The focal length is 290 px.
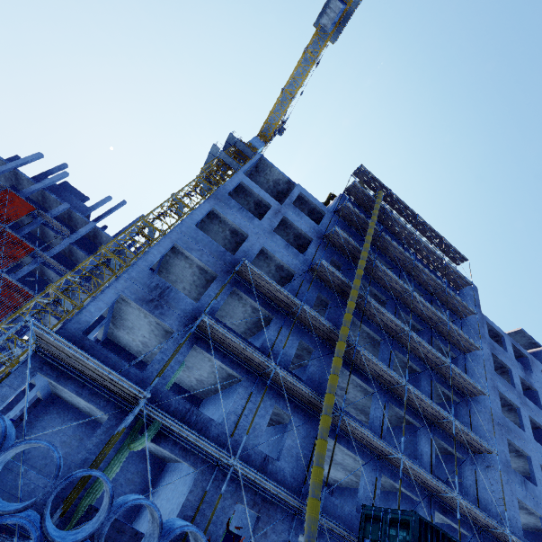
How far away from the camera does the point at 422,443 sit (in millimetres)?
17477

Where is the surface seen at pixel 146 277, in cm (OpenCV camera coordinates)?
(-598, 30, 1395)

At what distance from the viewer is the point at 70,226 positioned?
41711mm

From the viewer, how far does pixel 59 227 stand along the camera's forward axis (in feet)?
117

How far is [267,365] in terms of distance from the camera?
13.5 metres

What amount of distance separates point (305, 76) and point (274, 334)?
38.0 m

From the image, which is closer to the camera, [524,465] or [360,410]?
[360,410]

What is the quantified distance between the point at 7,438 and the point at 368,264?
21.2 m

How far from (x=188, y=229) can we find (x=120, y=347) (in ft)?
30.9

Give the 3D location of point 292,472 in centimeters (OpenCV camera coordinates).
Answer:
(98, 903, 1289)

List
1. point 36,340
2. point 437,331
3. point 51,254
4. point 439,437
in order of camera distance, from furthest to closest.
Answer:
point 51,254, point 437,331, point 439,437, point 36,340

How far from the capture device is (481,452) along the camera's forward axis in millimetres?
18600

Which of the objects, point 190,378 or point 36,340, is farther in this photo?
point 190,378

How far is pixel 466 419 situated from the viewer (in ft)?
67.7

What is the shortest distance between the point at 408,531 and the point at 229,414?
7469 millimetres

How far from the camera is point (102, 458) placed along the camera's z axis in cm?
755

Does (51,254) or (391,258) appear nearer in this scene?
(391,258)

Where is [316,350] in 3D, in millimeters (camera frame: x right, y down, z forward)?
(2724, 4714, 16906)

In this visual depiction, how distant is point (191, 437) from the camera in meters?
10.6

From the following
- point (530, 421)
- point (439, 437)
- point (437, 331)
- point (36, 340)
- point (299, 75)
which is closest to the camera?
point (36, 340)

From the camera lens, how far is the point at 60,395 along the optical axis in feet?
50.8

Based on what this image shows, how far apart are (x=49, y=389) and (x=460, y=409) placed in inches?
1048

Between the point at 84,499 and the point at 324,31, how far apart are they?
47034 millimetres
